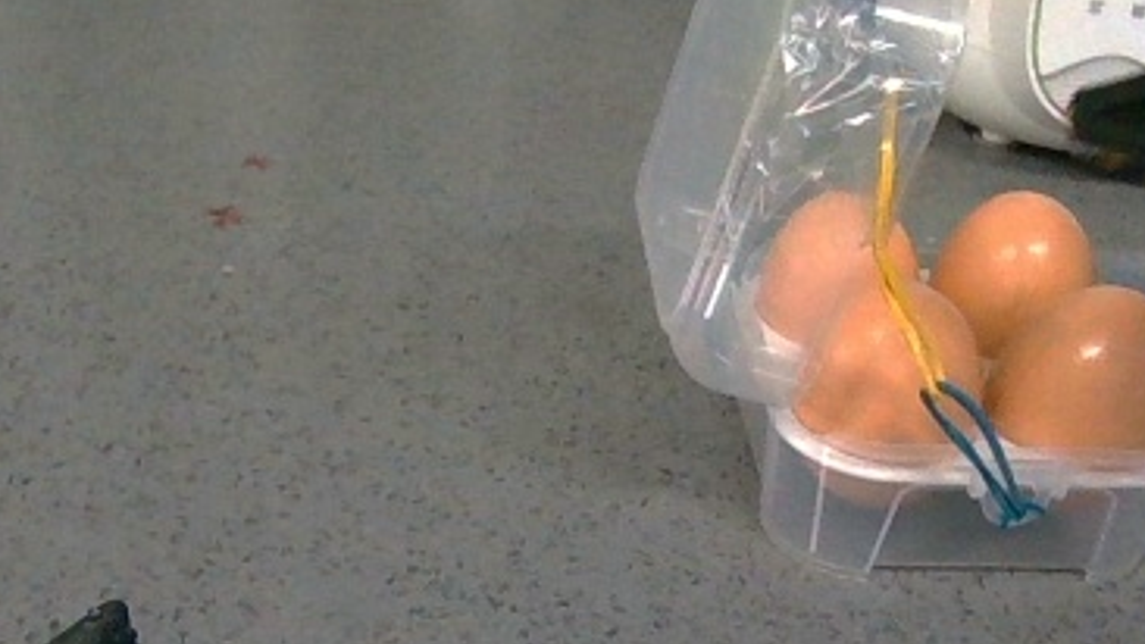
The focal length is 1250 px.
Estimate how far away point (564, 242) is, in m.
0.424
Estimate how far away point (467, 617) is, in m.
0.263
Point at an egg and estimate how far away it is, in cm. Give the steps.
Pixel: (1093, 376)
Opposite edges: (1087, 289), (1087, 448)
Size in pixels = 448 - 289 = 159 px
Physical size ≈ 3.5 cm
Distance = focal length * physical size / size in pixels = 1250 * 3.5 / 159 = 27.5 cm
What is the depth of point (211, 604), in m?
0.263
